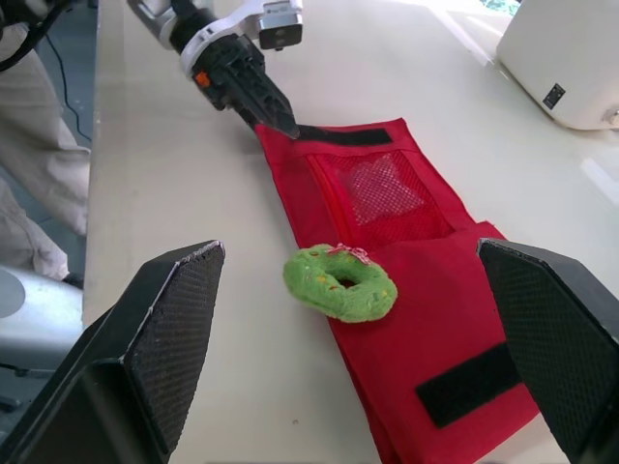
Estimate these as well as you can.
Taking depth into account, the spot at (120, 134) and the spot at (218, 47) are 12.9 cm apart.
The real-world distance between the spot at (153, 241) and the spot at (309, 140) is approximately 17.9 cm.
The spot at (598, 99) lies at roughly 50.3 cm from the camera.
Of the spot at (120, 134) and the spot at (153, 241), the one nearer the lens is the spot at (153, 241).
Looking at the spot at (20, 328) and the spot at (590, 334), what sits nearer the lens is the spot at (590, 334).
